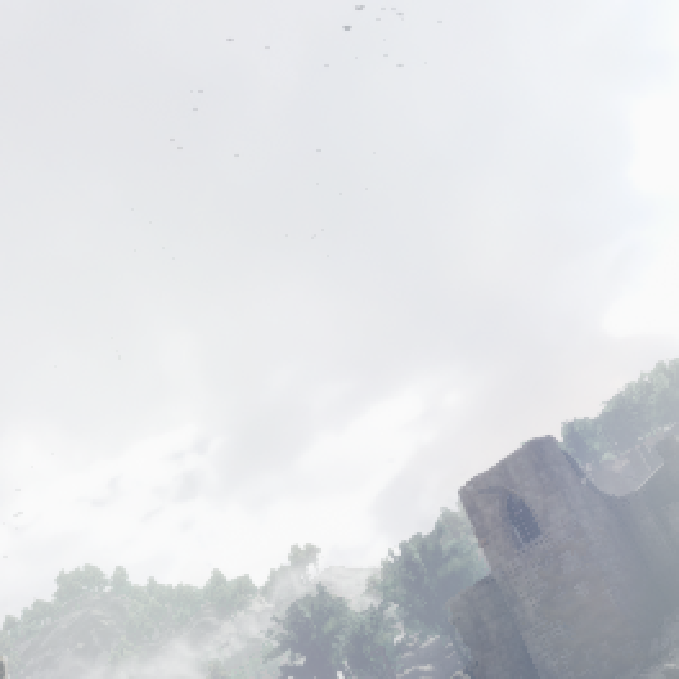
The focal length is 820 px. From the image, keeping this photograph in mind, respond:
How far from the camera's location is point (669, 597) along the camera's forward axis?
40.3 m

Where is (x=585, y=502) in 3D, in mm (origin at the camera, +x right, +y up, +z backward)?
(12815, -8257, -41596)

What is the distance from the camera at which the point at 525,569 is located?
138ft

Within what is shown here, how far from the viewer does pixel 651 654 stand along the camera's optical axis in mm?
36878

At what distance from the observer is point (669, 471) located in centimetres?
4759

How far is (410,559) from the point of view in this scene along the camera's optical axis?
253 ft

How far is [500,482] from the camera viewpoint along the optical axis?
43.5m

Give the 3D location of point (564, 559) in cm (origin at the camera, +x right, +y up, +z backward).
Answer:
(1140, -1077, -4056)

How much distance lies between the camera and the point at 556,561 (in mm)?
40764

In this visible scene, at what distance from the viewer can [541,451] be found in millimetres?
41801

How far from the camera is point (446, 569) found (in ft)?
251

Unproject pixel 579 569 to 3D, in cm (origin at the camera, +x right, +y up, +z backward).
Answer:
(1196, -1109, -3984)
